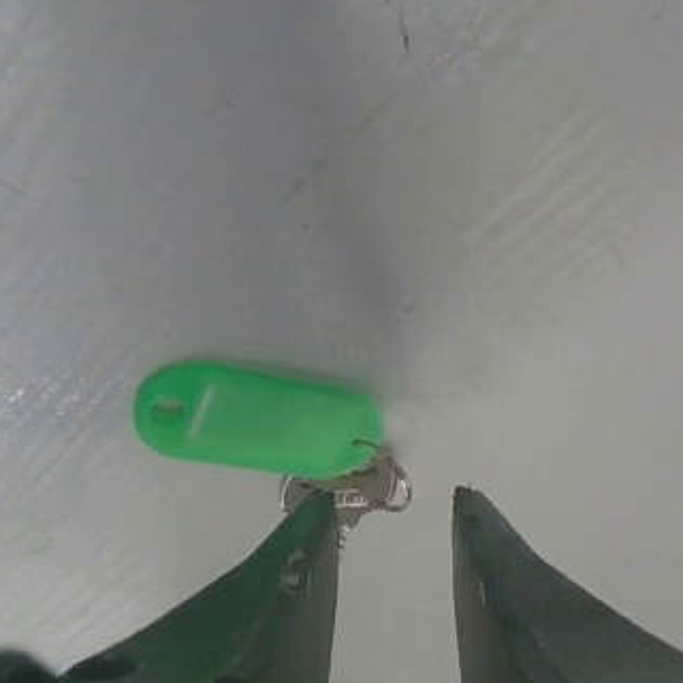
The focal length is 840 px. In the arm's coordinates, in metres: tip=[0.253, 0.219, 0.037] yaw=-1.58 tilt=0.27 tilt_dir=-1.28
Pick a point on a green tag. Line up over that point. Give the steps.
Green tag: pixel (223, 415)
Spot straight below the gripper: (364, 421)
Gap right in the image ≈ -0.027 m
Gap up in the image ≈ 0.010 m
Image right, in the arm's axes = (cos(yaw), sin(yaw)) = (cos(-1.58), sin(-1.58)) = (-0.009, -1.000)
Image up, in the arm's axes = (-sin(yaw), cos(yaw)) = (1.000, -0.009)
Move = gap right * image right + gap up * image up = -0.027 * (-0.009, -1.000) + 0.010 * (1.000, -0.009) = (0.010, 0.027) m
New position = tip + move = (0.253, 0.219) + (0.010, 0.027) = (0.263, 0.246) m
Length of the move = sqrt(0.010^2 + 0.027^2) = 0.029 m
Lined up to begin with (within 0.02 m)? 0.029 >= 0.02, so no
